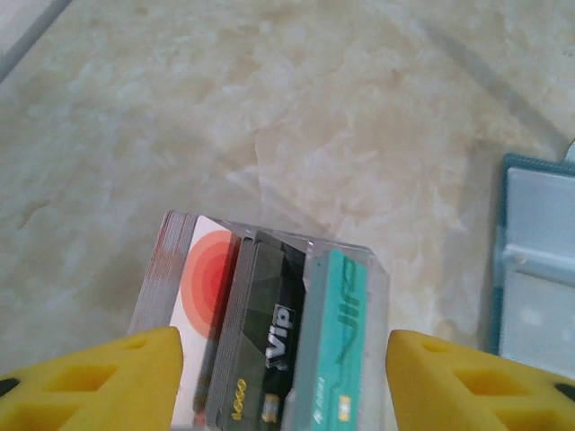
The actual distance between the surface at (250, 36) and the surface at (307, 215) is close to nineteen centimetres.
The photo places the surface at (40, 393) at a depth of six centimetres.
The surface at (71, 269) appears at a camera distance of twenty-five centimetres.
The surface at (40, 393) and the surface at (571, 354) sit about twenty-five centimetres from each other.
